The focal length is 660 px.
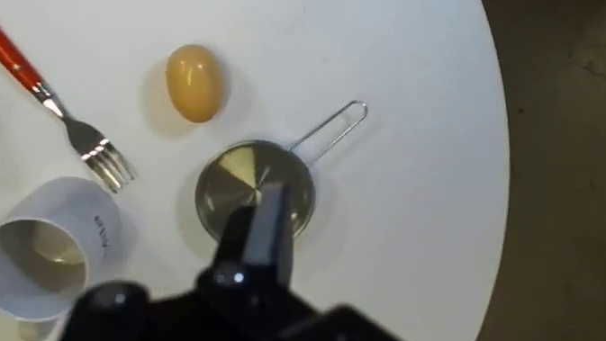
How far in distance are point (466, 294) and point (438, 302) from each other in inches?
1.06

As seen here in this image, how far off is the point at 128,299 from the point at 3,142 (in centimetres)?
51.2

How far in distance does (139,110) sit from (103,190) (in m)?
0.077

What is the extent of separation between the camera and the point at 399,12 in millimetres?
540

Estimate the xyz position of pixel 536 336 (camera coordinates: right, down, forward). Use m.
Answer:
(0.538, 0.383, 1.510)

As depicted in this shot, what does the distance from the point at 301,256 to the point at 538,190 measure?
3.139 ft

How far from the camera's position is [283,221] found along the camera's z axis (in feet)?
0.456

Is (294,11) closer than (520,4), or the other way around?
(294,11)

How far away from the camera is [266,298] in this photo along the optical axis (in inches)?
4.40

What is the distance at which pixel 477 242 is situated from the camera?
597 mm

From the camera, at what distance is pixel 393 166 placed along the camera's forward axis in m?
0.577

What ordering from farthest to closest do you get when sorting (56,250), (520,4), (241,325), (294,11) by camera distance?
(520,4) → (56,250) → (294,11) → (241,325)

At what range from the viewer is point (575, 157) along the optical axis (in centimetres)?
138.2

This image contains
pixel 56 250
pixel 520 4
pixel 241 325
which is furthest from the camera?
pixel 520 4

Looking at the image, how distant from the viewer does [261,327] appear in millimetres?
104

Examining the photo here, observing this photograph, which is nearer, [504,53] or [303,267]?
[303,267]

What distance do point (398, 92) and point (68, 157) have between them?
28.4 centimetres

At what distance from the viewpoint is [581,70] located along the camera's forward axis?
4.338 feet

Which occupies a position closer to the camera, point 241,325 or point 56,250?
point 241,325

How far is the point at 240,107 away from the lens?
56.2 cm

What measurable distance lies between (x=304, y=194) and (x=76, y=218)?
178 millimetres

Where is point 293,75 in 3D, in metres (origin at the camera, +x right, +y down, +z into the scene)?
(-0.007, -0.081, 0.555)

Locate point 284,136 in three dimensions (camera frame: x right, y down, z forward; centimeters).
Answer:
(-1.6, -3.0, 56.9)
